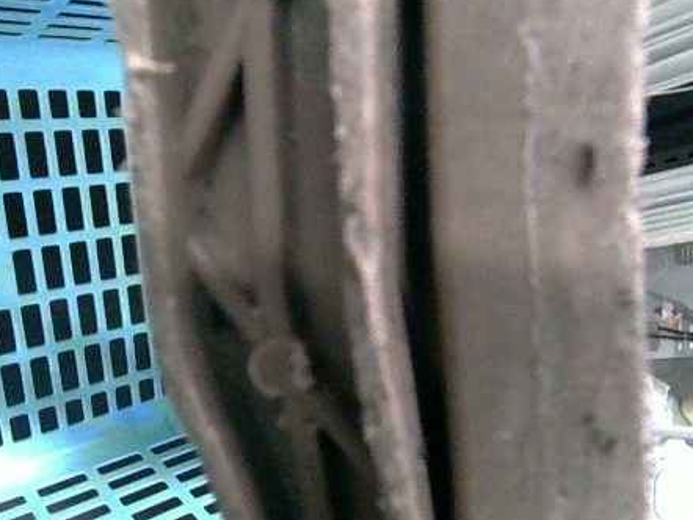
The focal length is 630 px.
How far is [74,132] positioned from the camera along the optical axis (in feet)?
0.948

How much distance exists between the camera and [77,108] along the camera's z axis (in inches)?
11.37

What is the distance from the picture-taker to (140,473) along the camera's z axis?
30.4cm

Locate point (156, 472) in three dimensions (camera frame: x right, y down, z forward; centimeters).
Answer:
(-9.6, 10.7, 30.5)

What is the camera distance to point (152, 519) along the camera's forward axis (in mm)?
271

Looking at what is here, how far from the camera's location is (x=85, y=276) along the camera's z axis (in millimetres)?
302

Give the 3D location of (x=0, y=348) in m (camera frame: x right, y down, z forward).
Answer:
(-0.159, 0.041, 0.277)

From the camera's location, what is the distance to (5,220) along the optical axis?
0.891ft

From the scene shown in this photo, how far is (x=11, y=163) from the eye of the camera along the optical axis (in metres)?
0.270

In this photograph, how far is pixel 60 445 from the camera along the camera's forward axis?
299 mm

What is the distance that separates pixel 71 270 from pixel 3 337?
1.71 inches

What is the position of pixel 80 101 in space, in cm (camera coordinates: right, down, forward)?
(-12.4, -7.4, 28.9)

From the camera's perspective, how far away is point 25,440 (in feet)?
0.945
